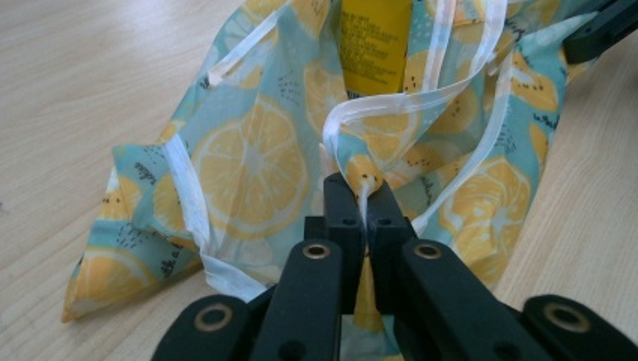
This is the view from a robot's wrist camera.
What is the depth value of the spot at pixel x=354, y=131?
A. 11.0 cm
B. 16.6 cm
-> A
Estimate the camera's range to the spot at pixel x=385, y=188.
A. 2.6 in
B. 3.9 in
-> B
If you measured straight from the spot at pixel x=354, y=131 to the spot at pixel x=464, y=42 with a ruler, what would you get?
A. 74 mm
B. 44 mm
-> A
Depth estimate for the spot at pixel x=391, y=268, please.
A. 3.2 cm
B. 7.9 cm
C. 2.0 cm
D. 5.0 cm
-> B
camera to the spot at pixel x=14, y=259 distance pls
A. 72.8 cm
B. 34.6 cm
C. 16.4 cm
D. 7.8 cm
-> C
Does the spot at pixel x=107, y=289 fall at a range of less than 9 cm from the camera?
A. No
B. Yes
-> A
